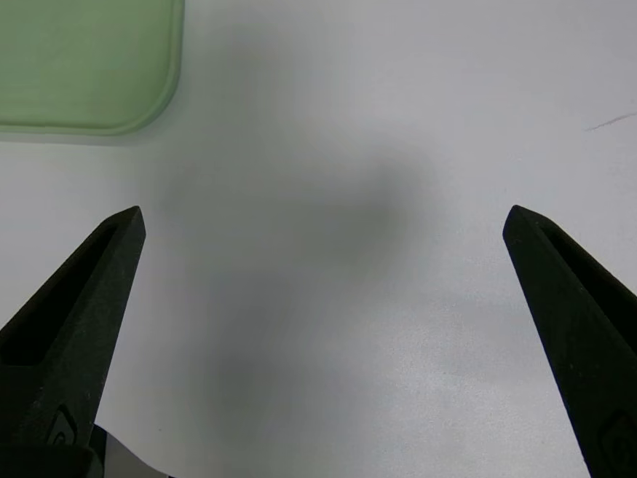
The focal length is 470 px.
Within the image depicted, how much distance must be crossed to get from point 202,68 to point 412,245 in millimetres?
131

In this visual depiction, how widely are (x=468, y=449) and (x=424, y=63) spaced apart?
0.178 m

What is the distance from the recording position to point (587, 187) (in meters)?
0.216

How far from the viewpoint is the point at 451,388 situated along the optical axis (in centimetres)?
22.1

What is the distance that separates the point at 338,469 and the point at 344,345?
60 millimetres

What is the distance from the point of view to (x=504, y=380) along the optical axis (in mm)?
220

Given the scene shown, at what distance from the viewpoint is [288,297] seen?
22.6cm

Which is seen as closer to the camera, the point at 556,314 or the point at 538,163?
the point at 556,314

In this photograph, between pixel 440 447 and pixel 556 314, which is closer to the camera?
pixel 556 314

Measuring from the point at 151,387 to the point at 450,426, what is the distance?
0.477ft

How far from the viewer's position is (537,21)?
216 mm

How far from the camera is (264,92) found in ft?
0.736

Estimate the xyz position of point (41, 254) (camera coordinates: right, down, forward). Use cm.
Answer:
(-14.4, 0.8, 23.4)

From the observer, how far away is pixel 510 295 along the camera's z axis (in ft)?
0.719

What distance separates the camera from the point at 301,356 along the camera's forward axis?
22.6 cm

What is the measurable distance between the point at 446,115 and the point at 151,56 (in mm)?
144

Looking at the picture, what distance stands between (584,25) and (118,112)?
0.218 meters

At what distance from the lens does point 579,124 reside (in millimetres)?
216

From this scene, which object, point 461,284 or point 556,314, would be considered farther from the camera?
point 461,284

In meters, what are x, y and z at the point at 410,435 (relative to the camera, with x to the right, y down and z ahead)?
(0.042, 0.092, 0.223)

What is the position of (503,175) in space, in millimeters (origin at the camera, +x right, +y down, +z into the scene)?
(82, -28, 218)
